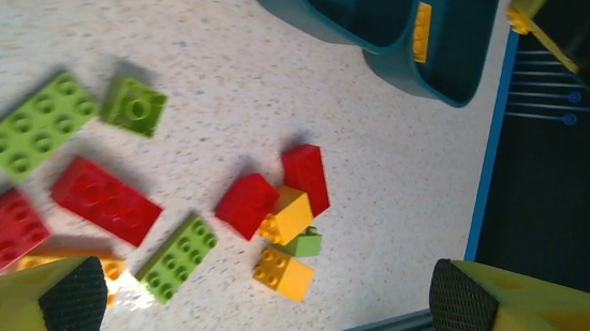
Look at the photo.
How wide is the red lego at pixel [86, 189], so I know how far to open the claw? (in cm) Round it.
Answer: 3 cm
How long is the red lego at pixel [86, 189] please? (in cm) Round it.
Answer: 7 cm
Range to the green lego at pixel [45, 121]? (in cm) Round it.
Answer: 24 cm
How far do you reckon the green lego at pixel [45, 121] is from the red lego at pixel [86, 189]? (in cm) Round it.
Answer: 5 cm
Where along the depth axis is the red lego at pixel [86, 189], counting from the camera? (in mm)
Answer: 249 mm
